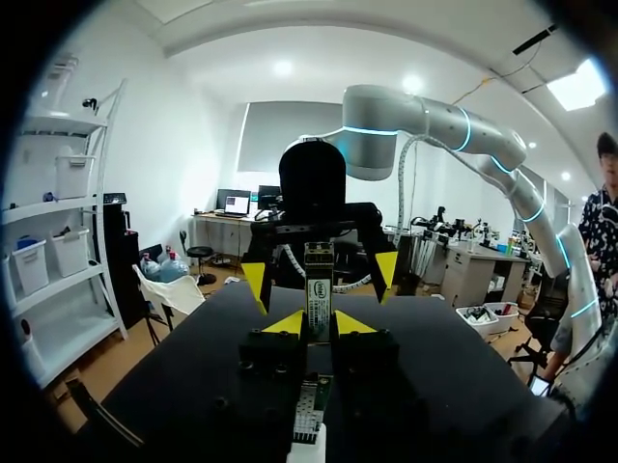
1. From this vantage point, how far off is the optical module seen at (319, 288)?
110 millimeters.
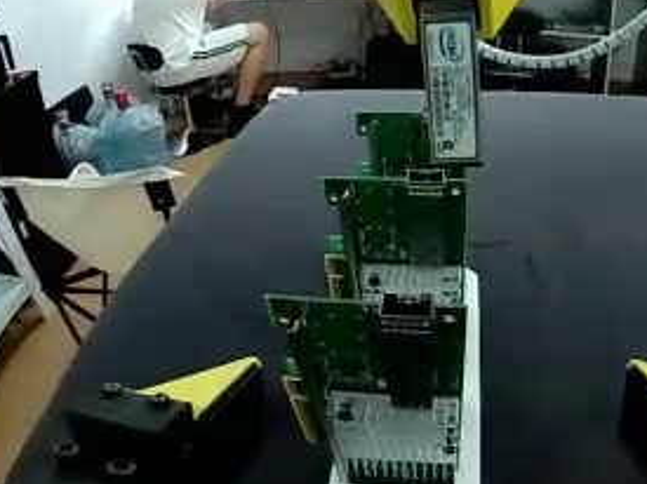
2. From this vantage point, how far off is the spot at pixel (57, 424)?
302 millimeters.
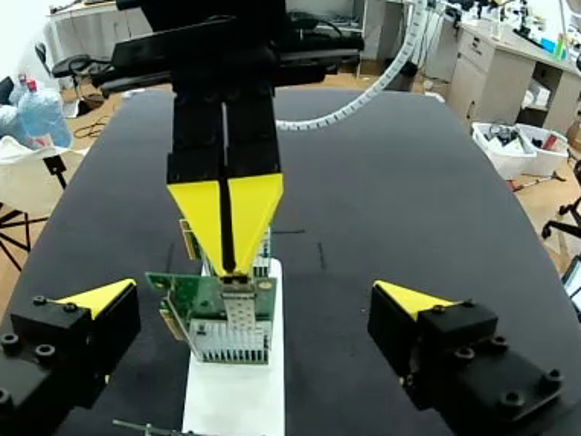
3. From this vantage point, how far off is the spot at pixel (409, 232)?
380 millimeters.
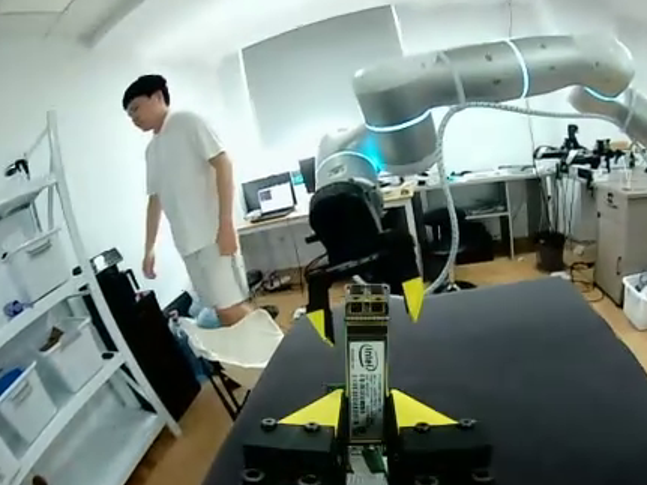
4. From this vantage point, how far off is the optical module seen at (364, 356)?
98 millimeters.
